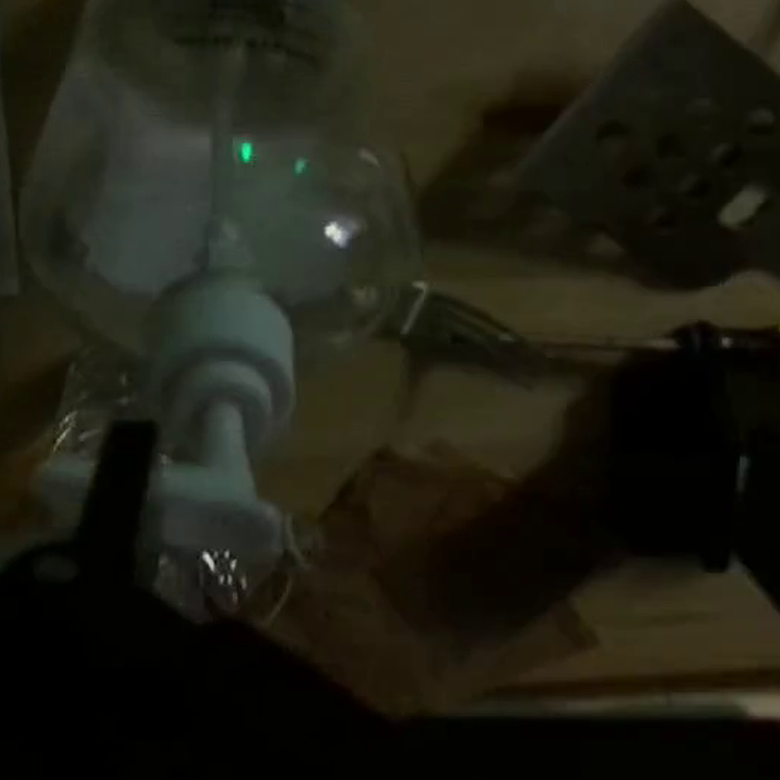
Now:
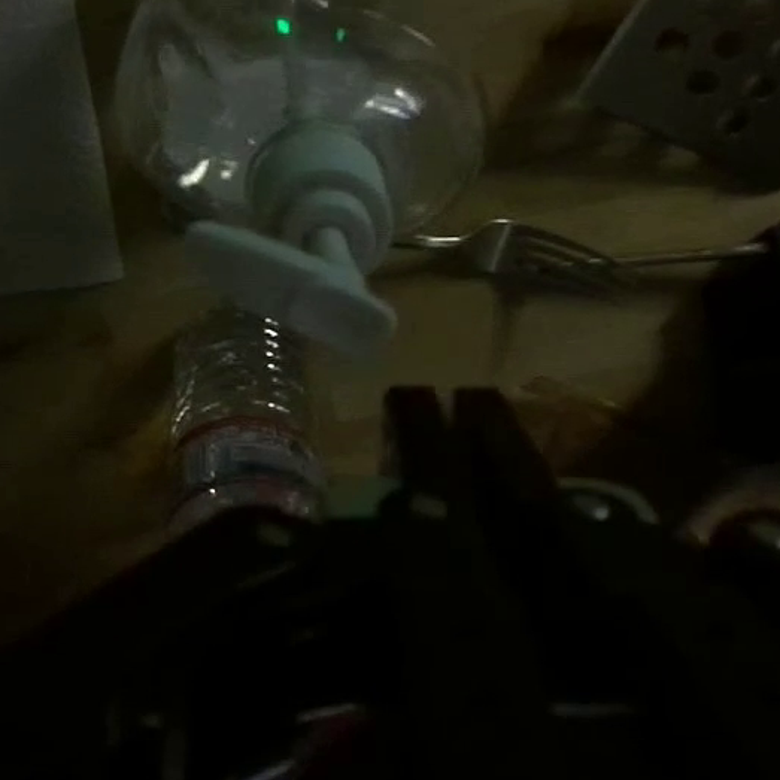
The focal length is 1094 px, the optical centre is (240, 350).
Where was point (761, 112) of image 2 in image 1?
[693, 213]
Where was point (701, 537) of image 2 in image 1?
[582, 615]
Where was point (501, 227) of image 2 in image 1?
[419, 291]
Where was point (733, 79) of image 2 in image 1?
[669, 178]
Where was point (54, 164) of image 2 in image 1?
out of view
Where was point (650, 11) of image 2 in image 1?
[595, 100]
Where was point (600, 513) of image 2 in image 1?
on the gripper
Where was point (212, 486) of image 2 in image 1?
hidden
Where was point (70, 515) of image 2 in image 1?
out of view
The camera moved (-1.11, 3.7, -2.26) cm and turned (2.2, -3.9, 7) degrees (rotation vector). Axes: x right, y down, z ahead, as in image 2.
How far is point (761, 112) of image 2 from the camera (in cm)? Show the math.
In image 1: (693, 213)
Lens distortion: small
Without the rotation = (693, 213) rotated by (-2.2, 3.9, -7) degrees = (762, 192)
Parallax in y = 192 − 112 = 80 px
Pixels from centre = 192 − 350 = -158 px
Depth = (focal length × move down − pixels from centre × move ahead) ÷ parallax = (1094 × 3.7 − (-158) × (-2.26)) ÷ 80 = (4047.8 − 357.08) ÷ 80 = 3690.72 ÷ 80 = 46.1 cm
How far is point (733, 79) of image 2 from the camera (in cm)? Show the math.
In image 1: (669, 178)
Lens distortion: small
Without the rotation = (669, 178) rotated by (-2.2, 3.9, -7) degrees = (732, 160)
Parallax in y = 160 − 79 = 81 px
Pixels from centre = 160 − 350 = -190 px
Depth = (focal length × move down − pixels from centre × move ahead) ÷ parallax = (1094 × 3.7 − (-190) × (-2.26)) ÷ 81 = (4047.8 − 429.4) ÷ 81 = 3618.4 ÷ 81 = 44.7 cm
